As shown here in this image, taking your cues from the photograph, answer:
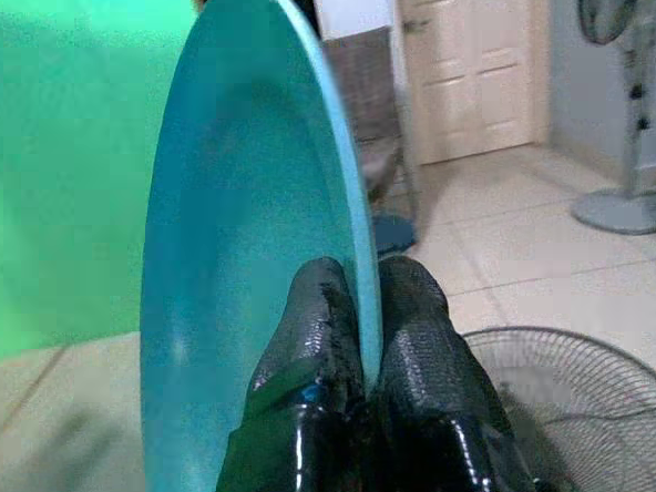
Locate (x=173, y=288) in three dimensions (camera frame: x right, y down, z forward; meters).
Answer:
(-0.074, 0.020, 0.213)

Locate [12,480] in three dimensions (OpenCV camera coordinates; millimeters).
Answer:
(-218, 162, 311)

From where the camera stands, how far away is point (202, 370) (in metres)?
0.202

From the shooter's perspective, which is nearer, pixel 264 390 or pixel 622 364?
pixel 264 390

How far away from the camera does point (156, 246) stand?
211 mm

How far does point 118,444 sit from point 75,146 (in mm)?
242

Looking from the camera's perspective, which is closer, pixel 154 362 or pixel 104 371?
pixel 154 362

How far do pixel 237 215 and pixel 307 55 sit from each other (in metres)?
0.101

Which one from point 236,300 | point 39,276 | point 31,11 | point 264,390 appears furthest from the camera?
point 39,276

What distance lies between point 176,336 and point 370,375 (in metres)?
0.169

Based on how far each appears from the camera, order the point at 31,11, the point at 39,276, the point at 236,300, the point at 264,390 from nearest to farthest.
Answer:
the point at 264,390
the point at 236,300
the point at 31,11
the point at 39,276

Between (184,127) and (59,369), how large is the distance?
35.6 centimetres

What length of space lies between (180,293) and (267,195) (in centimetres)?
9.2

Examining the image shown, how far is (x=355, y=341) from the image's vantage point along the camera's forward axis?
68mm

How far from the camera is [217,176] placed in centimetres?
18.1

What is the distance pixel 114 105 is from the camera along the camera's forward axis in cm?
36.2

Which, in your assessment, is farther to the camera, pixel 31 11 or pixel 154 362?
pixel 31 11

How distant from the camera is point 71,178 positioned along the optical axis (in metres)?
0.387

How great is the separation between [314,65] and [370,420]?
5.8 cm

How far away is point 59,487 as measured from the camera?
0.965 feet

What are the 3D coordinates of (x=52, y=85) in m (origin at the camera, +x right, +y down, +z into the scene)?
(-0.221, -0.129, 0.354)

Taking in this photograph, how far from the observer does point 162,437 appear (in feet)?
0.660

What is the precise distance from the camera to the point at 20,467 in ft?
1.052
